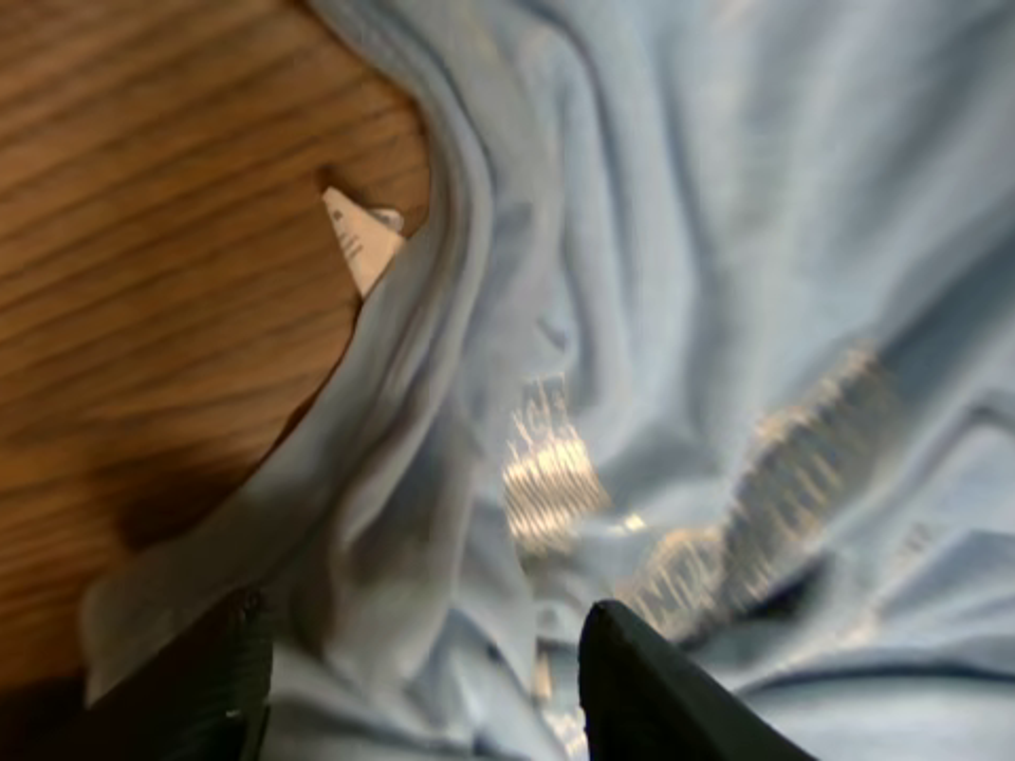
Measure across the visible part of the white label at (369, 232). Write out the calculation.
Actual span ≈ 1.6 cm
Edge pixels: (338, 244), (402, 221)
Span in the image = √((402 − 338)² + (244 − 221)²) = 68 px
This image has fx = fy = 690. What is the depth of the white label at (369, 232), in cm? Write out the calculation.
Distance from the camera = focal length × actual span ÷ span in the image = 690 × 1.6 ÷ 68 = 16.2 cm
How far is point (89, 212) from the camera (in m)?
0.15
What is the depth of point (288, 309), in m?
0.17
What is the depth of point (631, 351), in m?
0.19
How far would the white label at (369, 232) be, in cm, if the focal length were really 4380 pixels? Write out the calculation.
Distance from the camera = focal length × actual span ÷ span in the image = 4380 × 1.6 ÷ 68 = 103.1 cm
